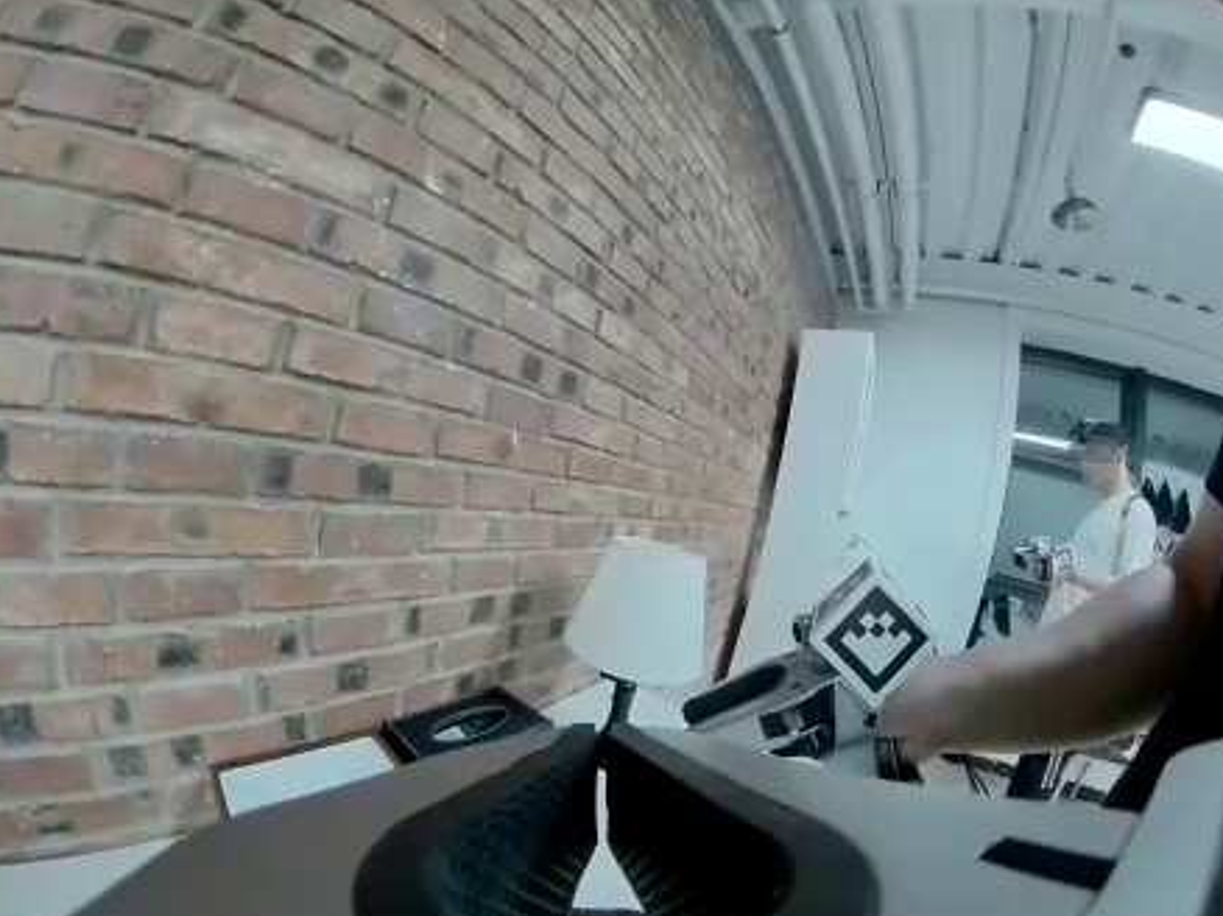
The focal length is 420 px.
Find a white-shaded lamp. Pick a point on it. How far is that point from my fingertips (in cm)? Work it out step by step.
Where the fingertips would meet: at (622, 705), depth ≈ 11.0 cm
White-shaded lamp: at (640, 618), depth ≈ 56.7 cm
Ahead = object depth - fingertip depth = 56.7 - 11.0 = 45.7 cm
Right of the fingertips ≈ 5.7 cm
Down from the fingertips ≈ 9.4 cm
Straight-line distance = sqrt(ahead^2 + right^2 + down^2) = sqrt(45.7^2 + 5.7^2 + 9.4^2) = 47.0 cm
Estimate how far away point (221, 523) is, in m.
0.316
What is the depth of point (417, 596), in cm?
50.7
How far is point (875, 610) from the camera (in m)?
0.239
